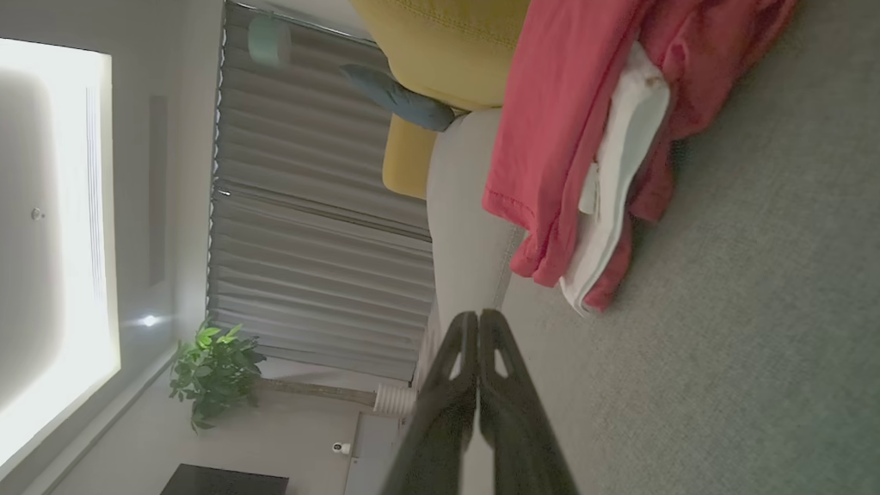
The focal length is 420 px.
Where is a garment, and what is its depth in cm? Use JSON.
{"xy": [640, 98], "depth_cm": 15.8}
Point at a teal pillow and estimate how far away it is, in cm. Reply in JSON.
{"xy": [415, 107], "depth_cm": 173.4}
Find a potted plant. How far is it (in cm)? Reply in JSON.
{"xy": [219, 380], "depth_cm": 323.6}
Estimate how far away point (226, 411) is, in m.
3.410
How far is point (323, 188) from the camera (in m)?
3.683
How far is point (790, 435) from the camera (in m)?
0.130
